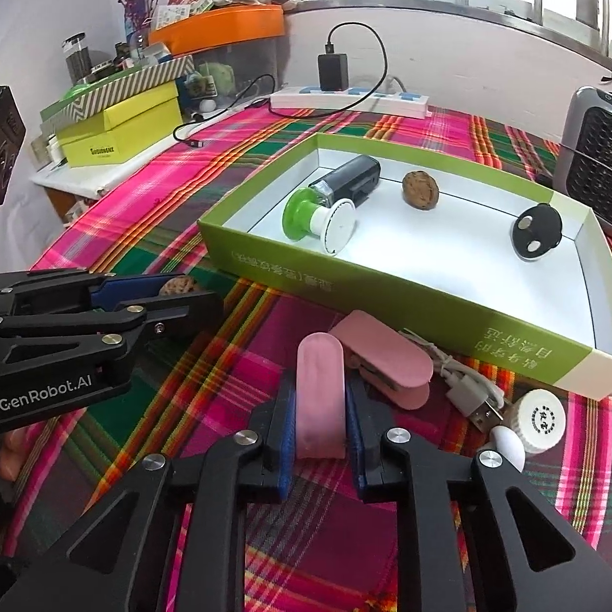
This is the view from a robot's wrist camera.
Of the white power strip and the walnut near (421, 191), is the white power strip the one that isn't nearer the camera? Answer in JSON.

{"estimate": "yes"}

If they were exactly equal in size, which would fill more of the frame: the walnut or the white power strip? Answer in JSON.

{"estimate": "the walnut"}

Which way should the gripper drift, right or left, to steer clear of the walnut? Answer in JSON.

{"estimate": "left"}

